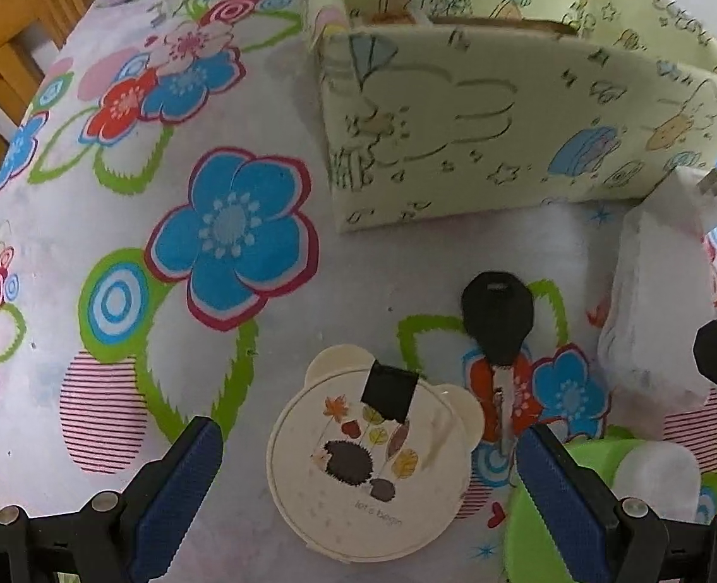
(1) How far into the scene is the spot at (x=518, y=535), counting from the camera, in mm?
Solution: Around 120 mm.
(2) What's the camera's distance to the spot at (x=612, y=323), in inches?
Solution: Maybe 5.6 in.
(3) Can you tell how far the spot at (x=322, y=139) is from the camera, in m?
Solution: That's 0.191 m.
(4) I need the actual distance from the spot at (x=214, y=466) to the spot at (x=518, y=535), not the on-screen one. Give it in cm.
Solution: 11.6 cm
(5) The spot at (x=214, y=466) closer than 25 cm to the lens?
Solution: Yes.
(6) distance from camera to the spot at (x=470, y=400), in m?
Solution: Close to 0.137 m.
